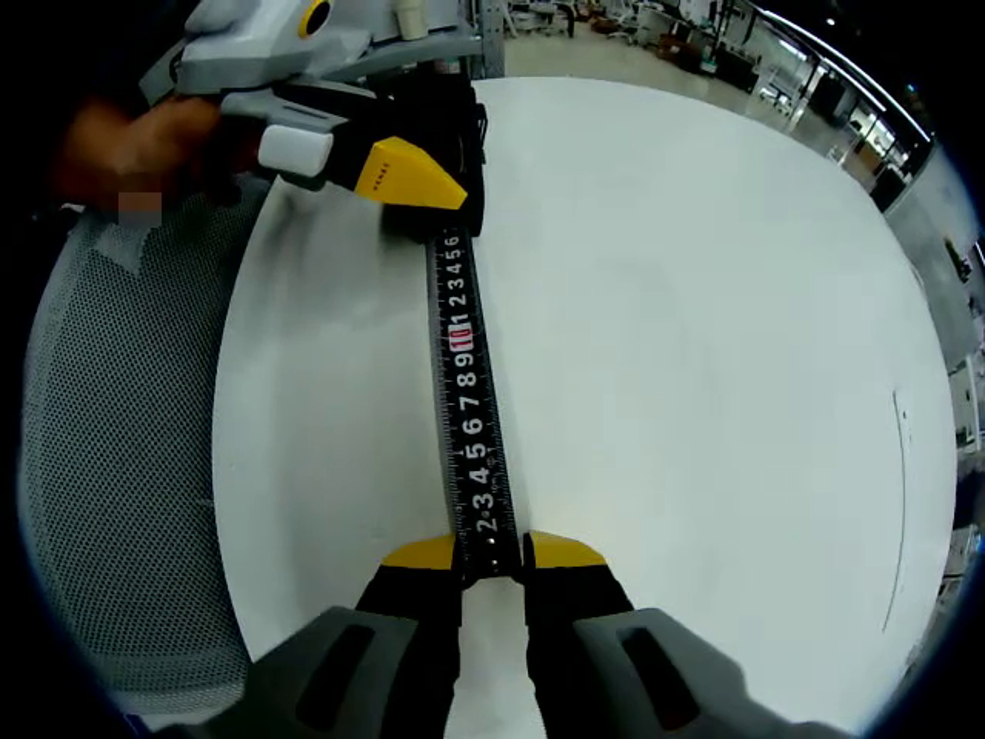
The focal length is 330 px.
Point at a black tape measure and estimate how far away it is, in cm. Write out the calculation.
Pixel: (473, 454)
Opposite edges: (438, 408), (494, 400)
Size in the image = √((494 - 438)² + (408 - 400)²) = 57 px
Real size ≈ 2.2 cm
Depth = focal length × real size / size in the image = 330 × 2.2 / 57 = 12.7 cm
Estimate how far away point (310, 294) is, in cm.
17.0
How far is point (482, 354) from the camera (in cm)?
13.2
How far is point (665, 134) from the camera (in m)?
0.220
